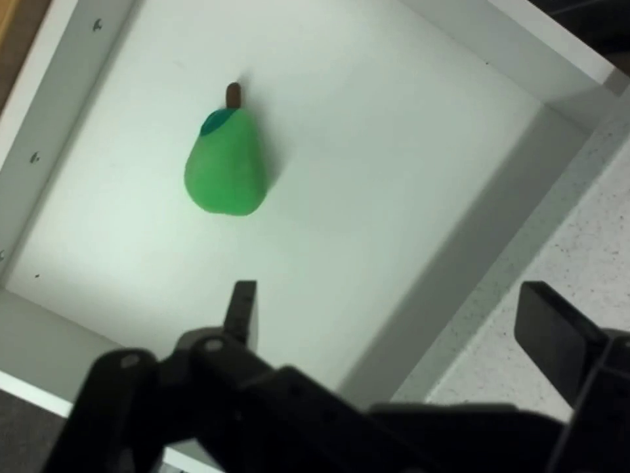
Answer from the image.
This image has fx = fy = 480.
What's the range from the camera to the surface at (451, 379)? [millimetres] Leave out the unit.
277
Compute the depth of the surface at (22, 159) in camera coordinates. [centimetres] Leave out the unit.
31.2
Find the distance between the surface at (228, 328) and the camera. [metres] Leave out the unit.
0.125
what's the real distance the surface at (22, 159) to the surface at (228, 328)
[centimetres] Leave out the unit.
26.5
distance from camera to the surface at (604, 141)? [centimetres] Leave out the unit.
26.2
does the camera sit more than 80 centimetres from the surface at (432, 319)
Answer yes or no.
No
